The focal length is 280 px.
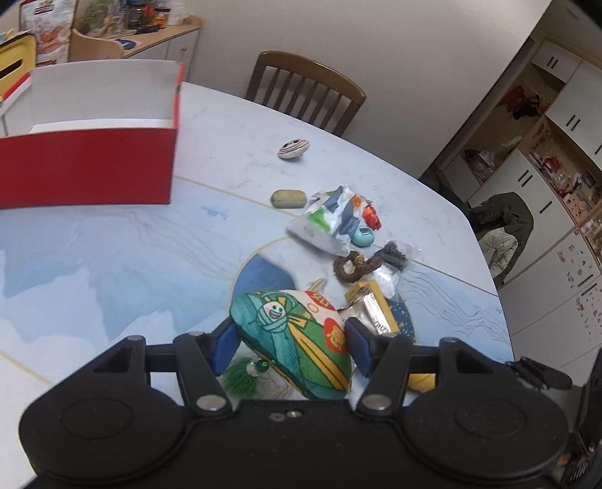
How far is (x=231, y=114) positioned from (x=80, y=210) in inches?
13.82

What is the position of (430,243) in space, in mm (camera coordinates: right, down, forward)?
(267, -27, 508)

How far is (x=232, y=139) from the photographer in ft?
1.46

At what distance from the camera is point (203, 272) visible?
289mm

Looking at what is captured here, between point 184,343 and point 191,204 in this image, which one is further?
point 191,204

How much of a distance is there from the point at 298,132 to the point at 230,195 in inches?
10.40

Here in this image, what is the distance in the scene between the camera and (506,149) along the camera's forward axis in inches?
78.72

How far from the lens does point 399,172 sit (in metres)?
0.64

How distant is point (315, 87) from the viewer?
3.308 feet

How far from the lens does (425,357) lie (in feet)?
0.30

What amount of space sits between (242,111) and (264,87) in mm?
641

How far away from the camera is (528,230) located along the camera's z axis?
42.88 inches

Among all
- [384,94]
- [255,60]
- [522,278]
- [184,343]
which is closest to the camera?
[184,343]

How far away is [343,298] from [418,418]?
11.66 inches

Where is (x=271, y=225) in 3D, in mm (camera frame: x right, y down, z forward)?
(-31, -41, 365)

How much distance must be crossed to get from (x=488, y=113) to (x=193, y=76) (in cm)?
292.5

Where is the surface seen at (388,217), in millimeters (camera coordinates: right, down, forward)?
(171, -72, 492)

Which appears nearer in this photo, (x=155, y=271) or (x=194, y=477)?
(x=194, y=477)

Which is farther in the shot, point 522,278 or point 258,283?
point 522,278

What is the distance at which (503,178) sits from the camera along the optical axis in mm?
1991

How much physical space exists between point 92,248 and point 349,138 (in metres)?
1.28

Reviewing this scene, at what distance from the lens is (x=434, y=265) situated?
1.546 feet

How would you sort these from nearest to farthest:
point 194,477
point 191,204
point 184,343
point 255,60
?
point 194,477 → point 184,343 → point 191,204 → point 255,60
